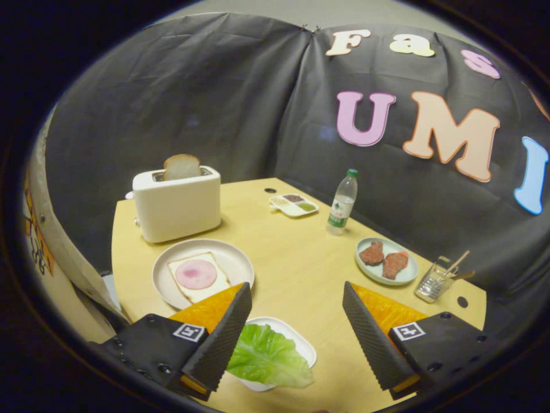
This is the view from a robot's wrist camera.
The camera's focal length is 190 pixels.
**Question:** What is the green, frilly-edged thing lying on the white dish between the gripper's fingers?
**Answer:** It is a leaf of lettuce.

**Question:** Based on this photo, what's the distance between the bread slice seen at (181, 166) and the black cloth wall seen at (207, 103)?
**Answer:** About 23.5 inches.

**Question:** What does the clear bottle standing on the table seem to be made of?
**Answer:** It seems to be made of clear plastic.

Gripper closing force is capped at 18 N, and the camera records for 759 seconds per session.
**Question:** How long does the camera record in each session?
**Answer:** The camera records for 759 seconds per session.

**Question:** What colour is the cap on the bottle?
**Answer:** The bottle's cap is green.

